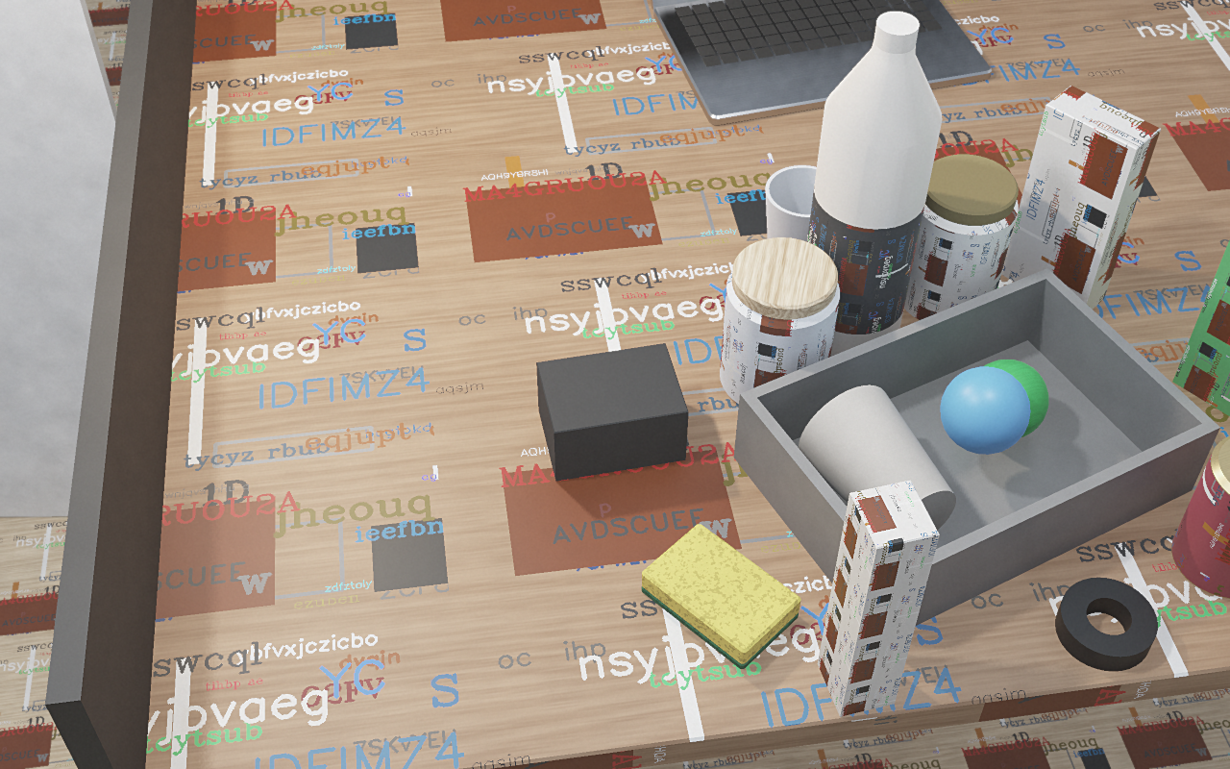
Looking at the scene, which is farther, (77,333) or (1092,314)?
(77,333)

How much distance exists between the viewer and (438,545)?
1145 millimetres

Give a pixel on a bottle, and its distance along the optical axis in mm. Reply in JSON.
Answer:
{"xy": [875, 181], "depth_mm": 1128}

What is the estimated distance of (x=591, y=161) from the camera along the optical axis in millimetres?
1462

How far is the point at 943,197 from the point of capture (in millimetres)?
1223

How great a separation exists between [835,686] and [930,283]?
39.1 centimetres

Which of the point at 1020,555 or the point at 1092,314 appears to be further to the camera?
the point at 1092,314

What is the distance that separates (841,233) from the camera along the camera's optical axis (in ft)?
3.856

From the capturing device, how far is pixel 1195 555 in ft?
3.620

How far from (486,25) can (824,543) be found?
0.773 m

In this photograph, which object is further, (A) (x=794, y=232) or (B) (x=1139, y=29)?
(B) (x=1139, y=29)

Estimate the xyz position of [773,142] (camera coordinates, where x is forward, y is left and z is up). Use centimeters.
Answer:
(148.5, -15.6, 23.8)

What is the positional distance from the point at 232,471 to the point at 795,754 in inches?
37.04

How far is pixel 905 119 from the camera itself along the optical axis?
1100 millimetres

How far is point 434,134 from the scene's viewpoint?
58.70 inches

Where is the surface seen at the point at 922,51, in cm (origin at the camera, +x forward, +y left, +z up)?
(157.1, -32.0, 34.7)

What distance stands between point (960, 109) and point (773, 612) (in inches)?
26.45

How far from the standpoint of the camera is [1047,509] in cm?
107.7
